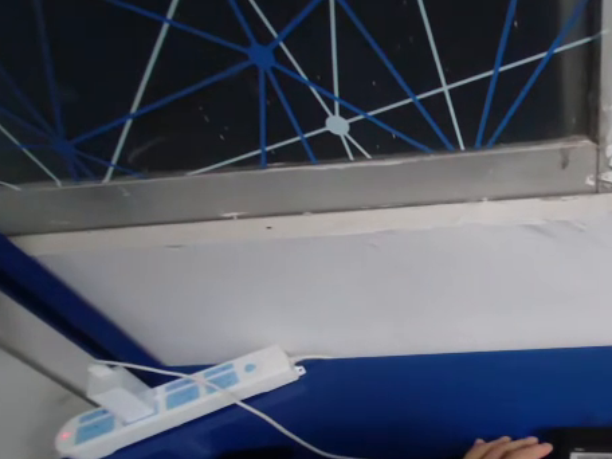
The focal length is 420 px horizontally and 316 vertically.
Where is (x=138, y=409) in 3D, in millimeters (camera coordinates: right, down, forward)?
(-184, 275, 576)

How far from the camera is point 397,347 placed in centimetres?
55.5

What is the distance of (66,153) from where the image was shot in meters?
0.658

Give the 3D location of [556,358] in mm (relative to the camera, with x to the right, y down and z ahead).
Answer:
(303, 215, 467)

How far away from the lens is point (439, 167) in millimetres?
465

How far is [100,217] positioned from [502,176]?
497 millimetres

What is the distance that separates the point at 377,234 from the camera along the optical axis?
462 mm

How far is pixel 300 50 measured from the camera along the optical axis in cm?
47.6

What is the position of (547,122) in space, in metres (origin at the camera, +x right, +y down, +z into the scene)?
(0.232, -0.154, 0.413)

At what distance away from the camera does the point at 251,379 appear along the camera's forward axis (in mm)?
577

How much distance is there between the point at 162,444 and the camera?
1.791ft

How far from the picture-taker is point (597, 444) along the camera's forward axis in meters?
0.256

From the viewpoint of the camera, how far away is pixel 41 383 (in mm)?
849
